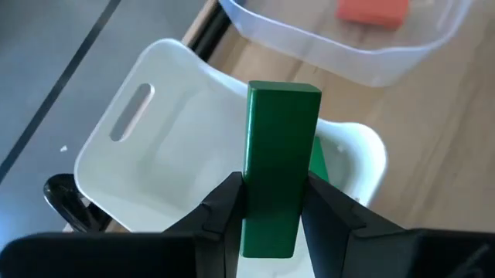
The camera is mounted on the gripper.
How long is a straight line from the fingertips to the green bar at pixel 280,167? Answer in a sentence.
Distance from the claw tips to the green bar at pixel 280,167 is estimated at 2.1 cm.
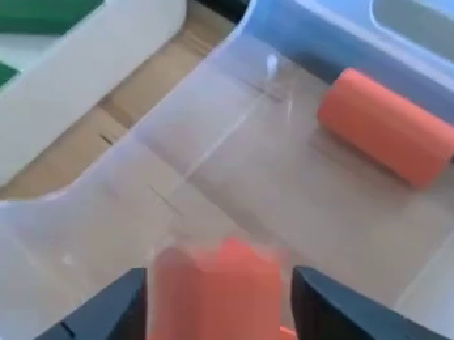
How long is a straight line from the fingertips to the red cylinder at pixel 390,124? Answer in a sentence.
Distance from the claw tips to the red cylinder at pixel 390,124 is estimated at 13.3 cm.
